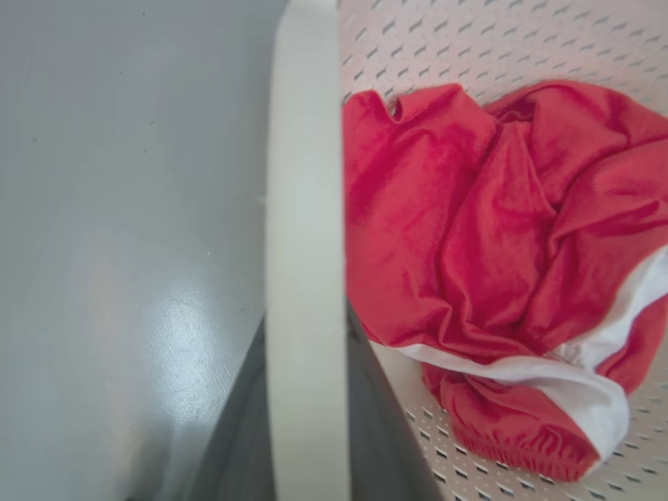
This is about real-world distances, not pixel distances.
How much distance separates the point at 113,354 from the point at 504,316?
222 mm

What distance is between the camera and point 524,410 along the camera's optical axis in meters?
0.153

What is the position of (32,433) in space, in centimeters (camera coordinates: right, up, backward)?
(-17.8, -10.9, -18.7)

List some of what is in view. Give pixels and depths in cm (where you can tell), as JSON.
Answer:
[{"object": "cloth", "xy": [498, 229], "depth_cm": 18.3}, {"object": "handle", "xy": [303, 208]}]

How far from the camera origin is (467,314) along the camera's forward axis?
7.33 inches

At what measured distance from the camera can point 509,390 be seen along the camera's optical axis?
0.163 m

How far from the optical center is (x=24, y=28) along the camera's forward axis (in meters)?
0.177

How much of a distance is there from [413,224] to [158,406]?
0.188 m

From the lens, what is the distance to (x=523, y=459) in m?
0.160

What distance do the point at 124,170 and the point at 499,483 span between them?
0.857 feet

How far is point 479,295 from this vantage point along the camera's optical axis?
0.187 metres

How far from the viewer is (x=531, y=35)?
0.160m

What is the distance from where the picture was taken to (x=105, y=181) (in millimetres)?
191

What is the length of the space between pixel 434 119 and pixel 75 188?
0.211 m

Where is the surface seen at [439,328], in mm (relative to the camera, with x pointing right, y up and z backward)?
(57, -43, -191)
